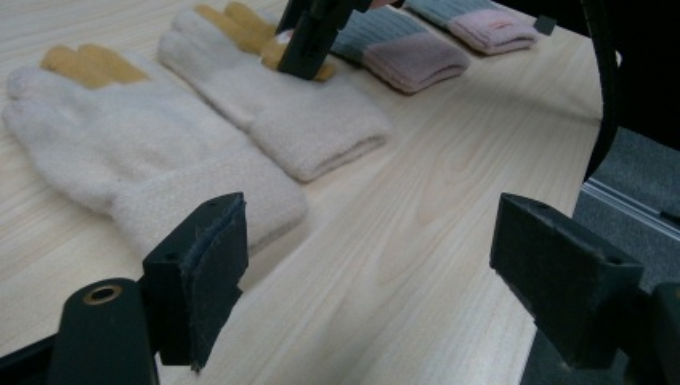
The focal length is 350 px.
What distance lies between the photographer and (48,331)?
12.8 cm

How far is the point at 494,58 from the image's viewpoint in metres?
0.317

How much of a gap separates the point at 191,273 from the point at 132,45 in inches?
10.22

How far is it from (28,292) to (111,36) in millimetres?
207

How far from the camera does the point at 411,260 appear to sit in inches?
6.56

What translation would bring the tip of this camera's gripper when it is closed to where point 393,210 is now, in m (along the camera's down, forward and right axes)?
(0.004, 0.073, 0.019)

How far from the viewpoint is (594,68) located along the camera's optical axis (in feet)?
1.088

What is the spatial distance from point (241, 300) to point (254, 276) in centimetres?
1.2

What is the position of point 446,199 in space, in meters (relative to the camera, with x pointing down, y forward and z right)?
(0.005, 0.196, 0.061)

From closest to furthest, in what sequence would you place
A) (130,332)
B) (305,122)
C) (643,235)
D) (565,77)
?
(130,332), (305,122), (565,77), (643,235)

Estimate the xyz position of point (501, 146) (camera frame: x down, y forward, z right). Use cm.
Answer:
(-3.0, 23.3, 11.0)

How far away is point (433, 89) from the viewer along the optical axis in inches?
10.58

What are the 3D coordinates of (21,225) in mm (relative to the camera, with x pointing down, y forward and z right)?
(15, 153, -141)

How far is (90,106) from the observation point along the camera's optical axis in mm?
186

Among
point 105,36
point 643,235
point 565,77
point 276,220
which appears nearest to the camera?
point 276,220

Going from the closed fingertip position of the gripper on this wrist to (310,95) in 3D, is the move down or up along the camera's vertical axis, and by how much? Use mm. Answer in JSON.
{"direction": "up", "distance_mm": 67}

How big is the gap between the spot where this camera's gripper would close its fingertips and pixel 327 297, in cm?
5.6

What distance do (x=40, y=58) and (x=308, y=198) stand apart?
0.212m

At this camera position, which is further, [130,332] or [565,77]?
[565,77]

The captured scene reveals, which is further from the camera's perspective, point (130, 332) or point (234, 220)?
point (234, 220)

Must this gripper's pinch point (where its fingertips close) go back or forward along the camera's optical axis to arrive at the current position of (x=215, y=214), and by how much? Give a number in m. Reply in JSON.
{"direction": "back", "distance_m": 0.029}

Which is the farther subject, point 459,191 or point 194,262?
point 459,191

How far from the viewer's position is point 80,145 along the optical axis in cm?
16.8

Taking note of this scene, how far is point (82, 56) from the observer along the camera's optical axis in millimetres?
219

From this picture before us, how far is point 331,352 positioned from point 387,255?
0.170 ft

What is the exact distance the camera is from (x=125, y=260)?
14.9 cm

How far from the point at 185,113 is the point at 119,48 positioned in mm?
101
